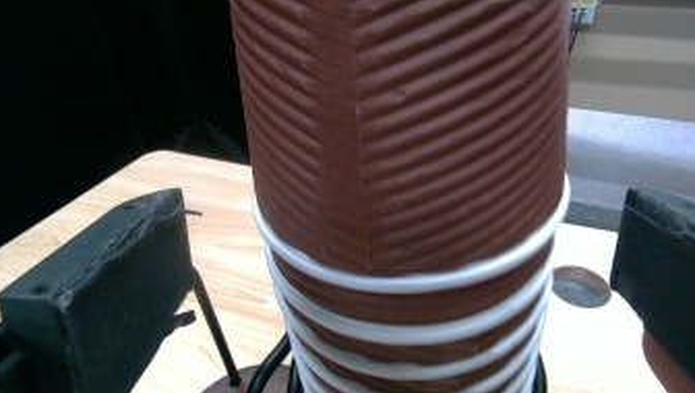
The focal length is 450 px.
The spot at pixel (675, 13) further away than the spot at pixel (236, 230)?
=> Yes.
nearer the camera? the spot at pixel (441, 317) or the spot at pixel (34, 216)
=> The spot at pixel (441, 317).
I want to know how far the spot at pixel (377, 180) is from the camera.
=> 8.6 cm.
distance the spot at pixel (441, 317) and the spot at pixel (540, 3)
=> 6.8 cm.
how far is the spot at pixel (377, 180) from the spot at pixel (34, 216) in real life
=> 123.6 cm.
